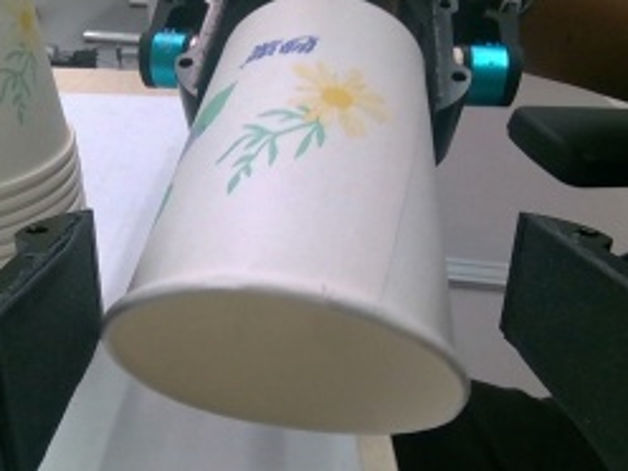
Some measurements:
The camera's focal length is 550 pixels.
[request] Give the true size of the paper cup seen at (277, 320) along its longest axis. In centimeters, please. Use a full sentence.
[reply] In real life, the paper cup seen at (277, 320) is about 9.3 centimeters long.
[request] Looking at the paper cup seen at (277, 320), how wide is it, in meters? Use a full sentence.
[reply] The width across the paper cup seen at (277, 320) works out to 0.054 meters.
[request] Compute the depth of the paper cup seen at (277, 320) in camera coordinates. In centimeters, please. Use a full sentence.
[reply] From the lens, the paper cup seen at (277, 320) is about 8.7 centimeters away.
